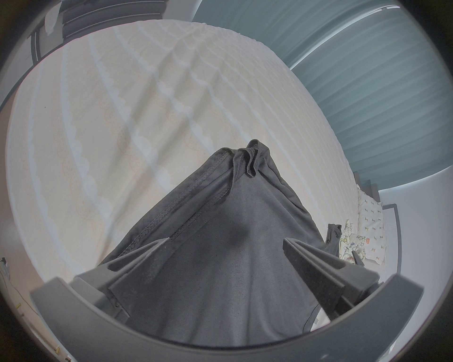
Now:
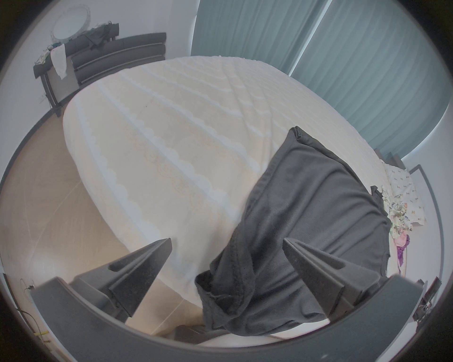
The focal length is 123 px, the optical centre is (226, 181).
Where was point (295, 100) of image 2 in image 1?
[272, 95]
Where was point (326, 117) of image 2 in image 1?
[310, 126]
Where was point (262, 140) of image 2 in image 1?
[140, 166]
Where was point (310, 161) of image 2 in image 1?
[221, 210]
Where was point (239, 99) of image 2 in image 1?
[160, 83]
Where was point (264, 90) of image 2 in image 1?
[226, 72]
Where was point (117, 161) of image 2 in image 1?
out of view
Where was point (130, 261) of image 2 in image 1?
on the gripper
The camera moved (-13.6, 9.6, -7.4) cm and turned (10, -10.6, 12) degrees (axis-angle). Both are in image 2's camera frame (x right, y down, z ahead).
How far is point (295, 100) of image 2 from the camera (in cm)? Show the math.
Same point in image 1: (272, 95)
Lens distortion: too large to triangulate
Depth by eye ≈ 41.5 cm
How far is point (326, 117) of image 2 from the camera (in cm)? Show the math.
Same point in image 1: (310, 126)
Lens distortion: too large to triangulate
Depth by eye ≈ 47.9 cm
